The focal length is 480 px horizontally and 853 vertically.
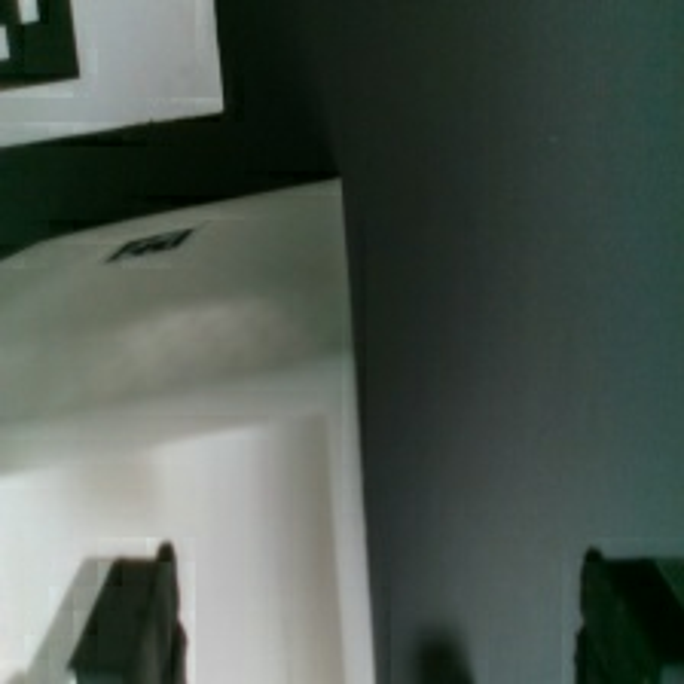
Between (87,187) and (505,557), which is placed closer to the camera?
(87,187)

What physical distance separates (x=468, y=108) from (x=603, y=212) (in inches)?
2.27

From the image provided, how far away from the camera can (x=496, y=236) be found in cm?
18.6

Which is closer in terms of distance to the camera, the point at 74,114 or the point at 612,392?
the point at 74,114

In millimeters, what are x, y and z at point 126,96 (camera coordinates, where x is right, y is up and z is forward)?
(-79, 49, 175)

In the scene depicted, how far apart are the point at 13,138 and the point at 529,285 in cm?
19.6

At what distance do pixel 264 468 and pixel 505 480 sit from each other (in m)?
0.100

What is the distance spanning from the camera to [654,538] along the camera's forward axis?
0.683 ft

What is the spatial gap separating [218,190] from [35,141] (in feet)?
0.218

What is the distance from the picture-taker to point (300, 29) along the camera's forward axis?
17.3 cm

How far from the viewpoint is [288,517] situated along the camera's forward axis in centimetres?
20.1

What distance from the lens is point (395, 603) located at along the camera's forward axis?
21.0 cm

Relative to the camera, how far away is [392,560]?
0.207 meters

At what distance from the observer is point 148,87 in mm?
174

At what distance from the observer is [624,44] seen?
17.7 centimetres

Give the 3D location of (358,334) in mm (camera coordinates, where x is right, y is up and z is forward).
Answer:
(5, 1, 190)

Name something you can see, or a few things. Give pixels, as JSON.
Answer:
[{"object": "box shell", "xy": [184, 367]}]
